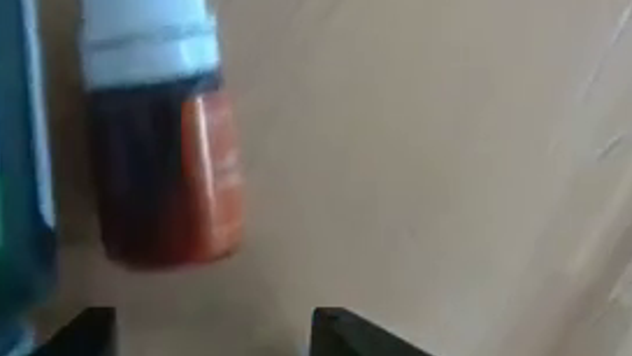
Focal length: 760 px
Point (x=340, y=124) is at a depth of 4.5 in.
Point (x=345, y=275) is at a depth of 4.6 in.
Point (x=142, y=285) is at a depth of 4.3 in.
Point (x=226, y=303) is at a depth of 4.4 in.
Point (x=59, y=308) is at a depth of 4.1 in.
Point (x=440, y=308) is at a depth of 4.9 in.
